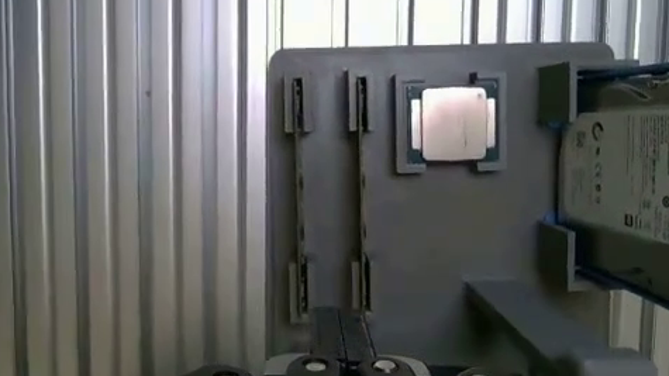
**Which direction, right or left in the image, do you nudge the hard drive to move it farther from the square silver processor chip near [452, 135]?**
Right

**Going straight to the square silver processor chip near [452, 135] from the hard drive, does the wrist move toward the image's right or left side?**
Left

